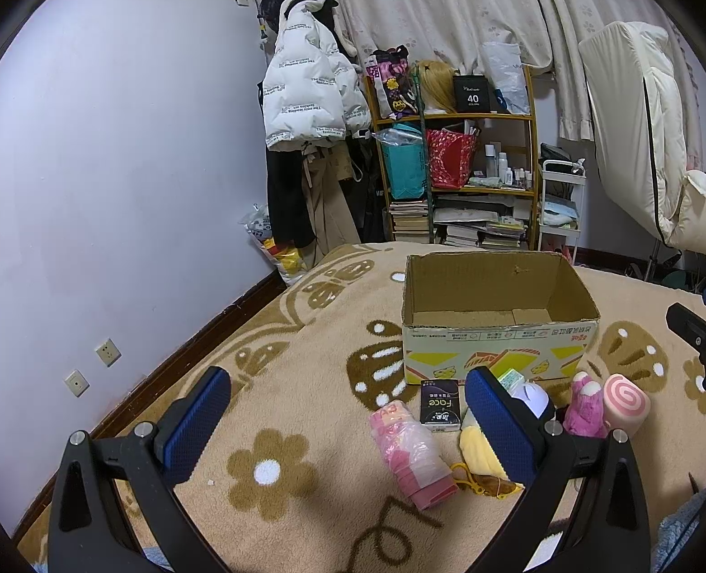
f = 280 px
the spot at [487, 256] z distance from camera (millimetres): 360
depth at the spot at [207, 89] (millimetres): 915
nearer of the spot at [509, 128] and the spot at [454, 76]: spot at [454, 76]
